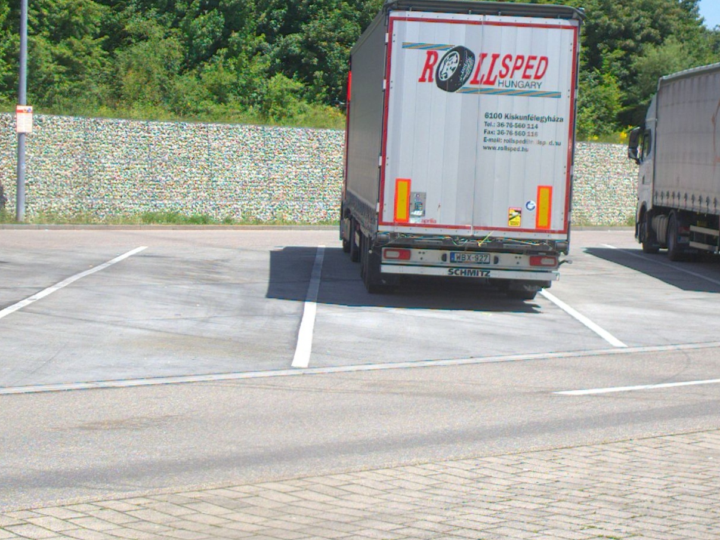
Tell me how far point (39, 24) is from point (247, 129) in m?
6.01

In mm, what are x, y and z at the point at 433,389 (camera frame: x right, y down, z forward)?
(606, 972, 16741)

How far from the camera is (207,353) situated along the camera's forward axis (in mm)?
19829

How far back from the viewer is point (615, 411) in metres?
14.9

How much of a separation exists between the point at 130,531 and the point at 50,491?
184 cm

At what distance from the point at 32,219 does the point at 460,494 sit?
1524 inches

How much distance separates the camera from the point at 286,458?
11818 millimetres

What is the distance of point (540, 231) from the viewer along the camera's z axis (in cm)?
2680

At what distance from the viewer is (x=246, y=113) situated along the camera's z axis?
56.6 metres

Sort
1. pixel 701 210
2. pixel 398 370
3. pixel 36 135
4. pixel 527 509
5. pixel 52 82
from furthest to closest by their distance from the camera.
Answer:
pixel 52 82, pixel 36 135, pixel 701 210, pixel 398 370, pixel 527 509

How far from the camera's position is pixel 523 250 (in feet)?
93.8

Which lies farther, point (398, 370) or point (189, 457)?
point (398, 370)

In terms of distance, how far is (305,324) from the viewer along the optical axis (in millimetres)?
23441

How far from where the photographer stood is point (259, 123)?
54073mm

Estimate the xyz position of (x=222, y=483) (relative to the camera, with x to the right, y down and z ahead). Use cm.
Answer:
(-72, 111, 1078)

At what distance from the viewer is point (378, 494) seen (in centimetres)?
962

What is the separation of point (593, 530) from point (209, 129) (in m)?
44.4

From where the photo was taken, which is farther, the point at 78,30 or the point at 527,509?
the point at 78,30

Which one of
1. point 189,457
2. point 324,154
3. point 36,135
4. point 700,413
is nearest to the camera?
point 189,457

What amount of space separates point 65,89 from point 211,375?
3483 centimetres

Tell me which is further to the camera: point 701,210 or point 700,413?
point 701,210

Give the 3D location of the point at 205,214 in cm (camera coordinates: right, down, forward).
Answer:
(-388, -138, 5123)

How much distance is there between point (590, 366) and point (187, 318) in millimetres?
5831
